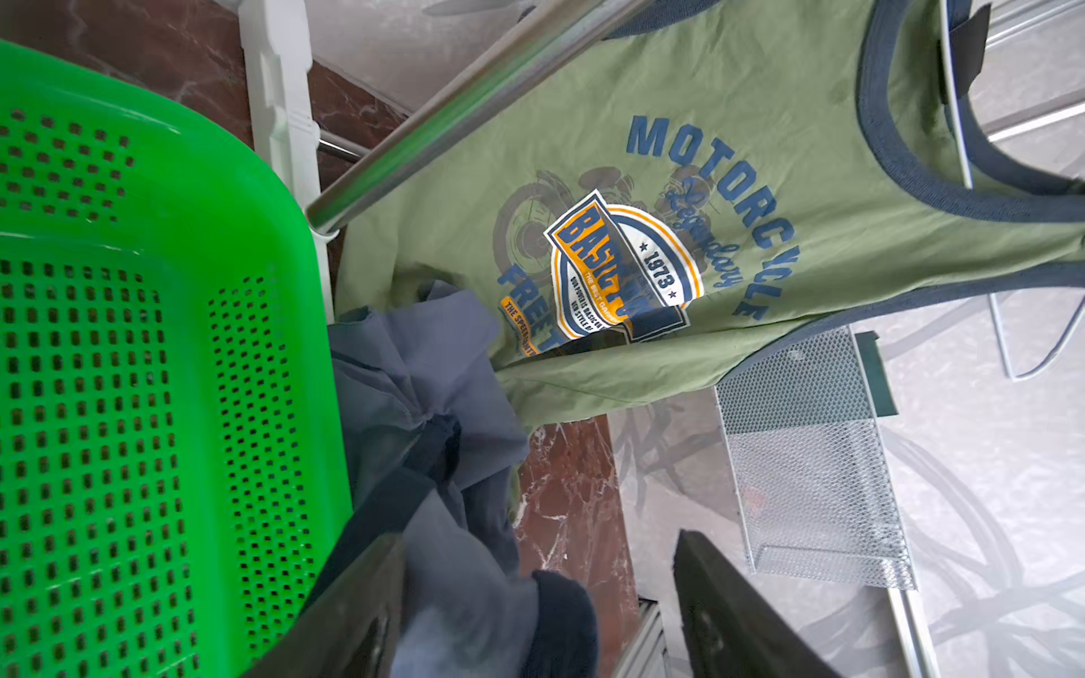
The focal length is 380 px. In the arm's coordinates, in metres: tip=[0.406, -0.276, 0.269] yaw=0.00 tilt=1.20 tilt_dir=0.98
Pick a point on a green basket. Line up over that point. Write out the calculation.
Green basket: at (175, 495)
Where the gripper would land: (198, 532)
Offset right in the image ≈ -0.015 m
Offset up in the image ≈ 0.019 m
Image right, in the arm's axes = (cos(yaw), sin(yaw)) = (cos(0.00), sin(0.00)) = (1.000, 0.000)
Image up, in the arm's axes = (-sin(yaw), cos(yaw)) = (0.000, 1.000)
Move = offset right * image right + offset up * image up = -0.015 * (1.000, 0.000) + 0.019 * (0.000, 1.000) = (-0.015, 0.019) m
Goal = tip + move = (0.406, -0.276) + (-0.015, 0.019) = (0.391, -0.257) m
Distance to move = sqrt((-0.015)^2 + 0.019^2) = 0.024 m
Lined up before moving (within 0.02 m)? 0.024 >= 0.02, so no
